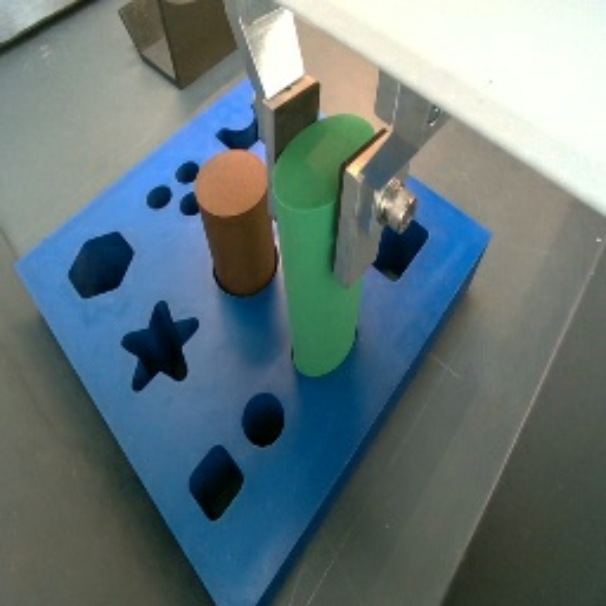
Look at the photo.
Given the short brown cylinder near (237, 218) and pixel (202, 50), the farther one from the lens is pixel (202, 50).
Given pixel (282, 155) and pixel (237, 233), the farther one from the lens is pixel (237, 233).
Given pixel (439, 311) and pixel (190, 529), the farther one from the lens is pixel (439, 311).
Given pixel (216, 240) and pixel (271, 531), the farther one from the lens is pixel (216, 240).
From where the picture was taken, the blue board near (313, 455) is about 0.189 metres away.
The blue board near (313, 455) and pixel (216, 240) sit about 0.101 metres from each other.
